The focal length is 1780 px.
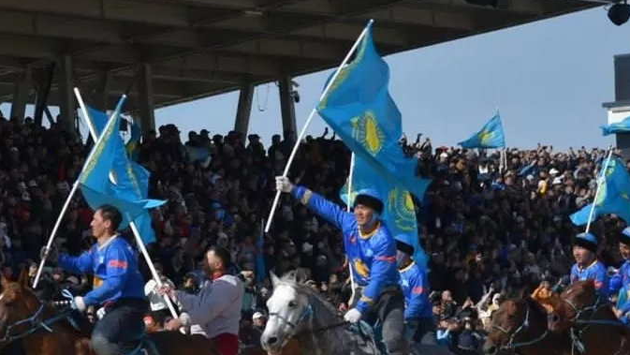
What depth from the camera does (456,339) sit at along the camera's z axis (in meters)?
23.9

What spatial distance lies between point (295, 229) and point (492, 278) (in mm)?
4372

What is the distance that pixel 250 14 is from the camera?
3455 centimetres

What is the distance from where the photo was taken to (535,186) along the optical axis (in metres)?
41.5

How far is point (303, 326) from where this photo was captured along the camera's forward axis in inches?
517

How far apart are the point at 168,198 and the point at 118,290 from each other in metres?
16.8

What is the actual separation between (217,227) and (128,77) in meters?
11.0

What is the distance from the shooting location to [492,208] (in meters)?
37.7

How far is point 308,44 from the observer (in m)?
39.3

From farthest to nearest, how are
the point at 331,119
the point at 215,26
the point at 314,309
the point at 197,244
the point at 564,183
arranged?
the point at 564,183 > the point at 215,26 > the point at 197,244 > the point at 331,119 > the point at 314,309

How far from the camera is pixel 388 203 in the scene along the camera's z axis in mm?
22218

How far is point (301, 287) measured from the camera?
13229 mm

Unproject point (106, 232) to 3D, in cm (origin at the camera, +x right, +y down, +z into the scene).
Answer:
(-166, 44, 1406)

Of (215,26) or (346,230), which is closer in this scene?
(346,230)

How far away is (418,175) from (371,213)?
22937mm

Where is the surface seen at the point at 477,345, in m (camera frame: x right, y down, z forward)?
(2.17, 2.24, 23.86)

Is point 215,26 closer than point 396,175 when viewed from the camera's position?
No

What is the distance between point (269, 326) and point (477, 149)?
2936 centimetres

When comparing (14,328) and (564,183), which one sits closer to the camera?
(14,328)

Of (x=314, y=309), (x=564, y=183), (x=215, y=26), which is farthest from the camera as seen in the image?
(x=564, y=183)

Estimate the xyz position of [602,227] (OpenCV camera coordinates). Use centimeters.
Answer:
(636, 110, 3984)

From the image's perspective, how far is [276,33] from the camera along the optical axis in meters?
36.3

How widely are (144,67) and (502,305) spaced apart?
23.0 meters
